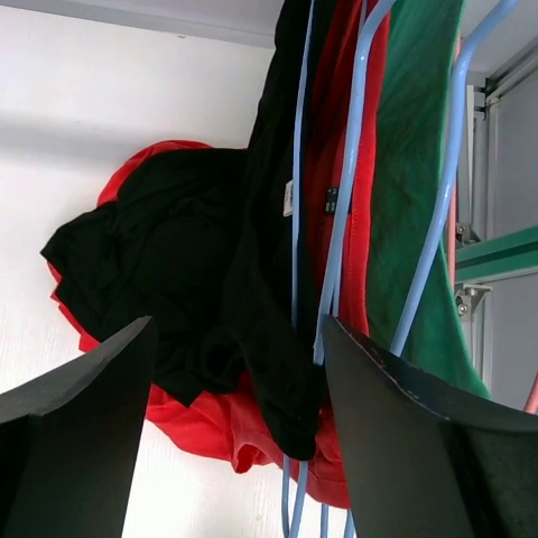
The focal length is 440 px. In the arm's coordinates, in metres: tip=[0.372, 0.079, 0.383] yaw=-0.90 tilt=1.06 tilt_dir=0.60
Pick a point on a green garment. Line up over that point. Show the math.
Green garment: at (425, 27)
Spot straight below the gripper: (207, 344)
Error right in the image: about 0.129 m
Error up in the image: about 0.194 m
Image right, in the arm's axes = (cos(yaw), sin(yaw)) = (cos(-0.90), sin(-0.90)) = (0.622, -0.783)
Image up, in the arm's axes = (-sin(yaw), cos(yaw)) = (0.783, 0.622)
Move = error right * image right + error up * image up = 0.129 * (0.622, -0.783) + 0.194 * (0.783, 0.622) = (0.232, 0.020) m
New position = tip + move = (0.372, 0.079) + (0.232, 0.020) = (0.604, 0.099) m
Distance to move = sqrt(0.232^2 + 0.020^2) = 0.233 m
Lined up before the move (within 0.02 m)? 0.233 >= 0.02, so no
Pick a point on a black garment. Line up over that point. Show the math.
Black garment: at (148, 254)
Spot straight below the gripper: (207, 344)
Error right in the image: about -0.062 m
Error up in the image: about 0.091 m
Image right, in the arm's axes = (cos(yaw), sin(yaw)) = (cos(-0.90), sin(-0.90)) = (0.622, -0.783)
Image up, in the arm's axes = (-sin(yaw), cos(yaw)) = (0.783, 0.622)
Move = error right * image right + error up * image up = -0.062 * (0.622, -0.783) + 0.091 * (0.783, 0.622) = (0.033, 0.105) m
New position = tip + move = (0.372, 0.079) + (0.033, 0.105) = (0.405, 0.184) m
Distance to move = sqrt(0.033^2 + 0.105^2) = 0.110 m
Lined up before the move (within 0.02 m)? 0.110 >= 0.02, so no
